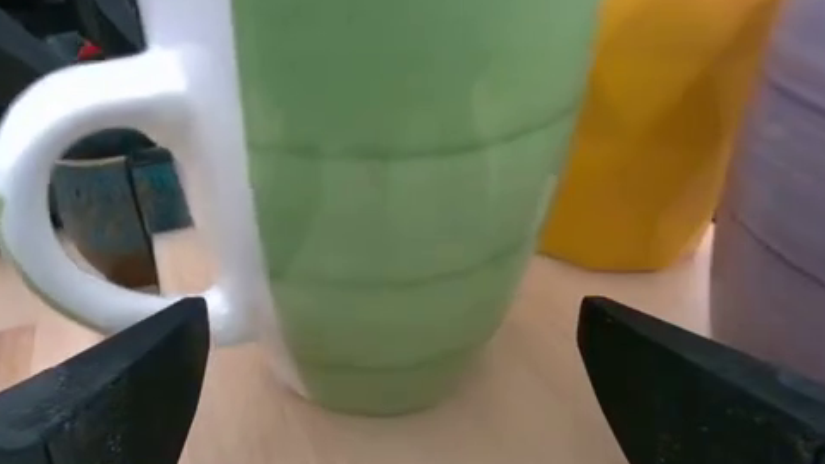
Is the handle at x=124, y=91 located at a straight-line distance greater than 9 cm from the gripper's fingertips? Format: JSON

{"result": false}

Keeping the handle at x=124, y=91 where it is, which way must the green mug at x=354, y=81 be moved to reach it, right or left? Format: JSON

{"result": "left"}

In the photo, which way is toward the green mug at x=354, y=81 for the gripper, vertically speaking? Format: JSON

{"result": "up"}

